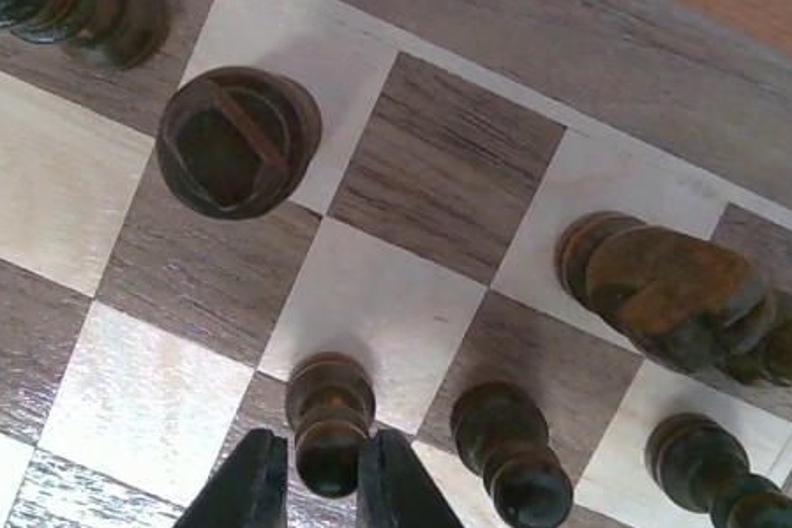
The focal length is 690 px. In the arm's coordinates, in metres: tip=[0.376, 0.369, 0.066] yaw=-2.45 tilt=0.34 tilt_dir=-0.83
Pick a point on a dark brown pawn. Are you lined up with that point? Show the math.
Dark brown pawn: pixel (500, 428)
Where the gripper would land: (331, 456)
Gap right in the picture ≈ 0.027 m
Gap up in the picture ≈ -0.003 m
Picture right, in the arm's axes = (cos(yaw), sin(yaw)) = (cos(-2.45), sin(-2.45)) = (-0.770, -0.638)
Picture up, in the arm's axes = (-sin(yaw), cos(yaw)) = (0.638, -0.770)
Move = gap right × picture right + gap up × picture up = 0.027 × (-0.770, -0.638) + (-0.003) × (0.638, -0.770) = (-0.023, -0.015) m
Goal = tip + move = (0.376, 0.369) + (-0.023, -0.015) = (0.353, 0.354) m
Length of the move = √((-0.023)² + (-0.015)²) = 0.027 m
Lined up (within 0.02 m)? 0.027 ≥ 0.02, so no
